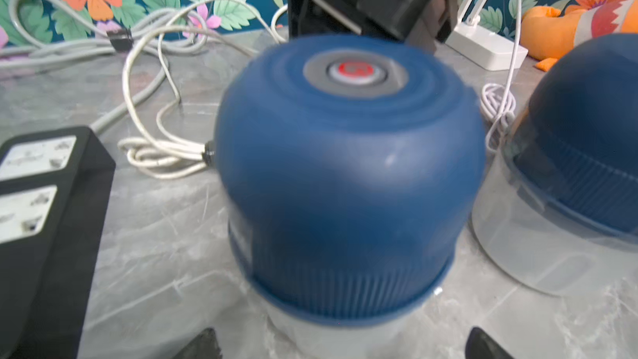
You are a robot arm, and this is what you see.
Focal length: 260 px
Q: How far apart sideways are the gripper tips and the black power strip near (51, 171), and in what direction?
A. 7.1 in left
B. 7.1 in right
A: A.
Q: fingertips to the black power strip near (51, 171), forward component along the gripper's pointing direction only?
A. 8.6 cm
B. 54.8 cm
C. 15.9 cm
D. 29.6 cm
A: A.
